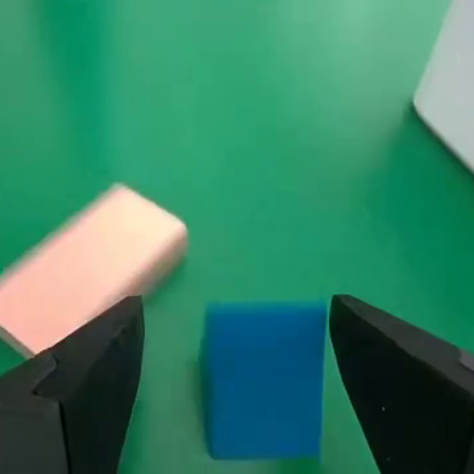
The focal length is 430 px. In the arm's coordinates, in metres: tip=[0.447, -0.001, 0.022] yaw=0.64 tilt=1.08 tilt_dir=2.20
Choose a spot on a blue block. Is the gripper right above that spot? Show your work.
Blue block: at (265, 375)
Going straight down, the gripper lands at: (234, 319)
Offset right in the image ≈ 0.008 m
Offset up in the image ≈ -0.011 m
Image right, in the arm's axes = (cos(yaw), sin(yaw)) = (cos(0.64), sin(0.64)) = (0.802, 0.597)
Image up, in the arm's axes = (-sin(yaw), cos(yaw)) = (-0.597, 0.802)
Move = offset right * image right + offset up * image up = 0.008 * (0.802, 0.597) + (-0.011) * (-0.597, 0.802) = (0.013, -0.004) m
Goal = tip + move = (0.447, -0.001) + (0.013, -0.004) = (0.460, -0.005) m
Distance to move = sqrt(0.013^2 + (-0.004)^2) = 0.014 m
Lined up (within 0.02 m)? 0.014 < 0.02, so yes
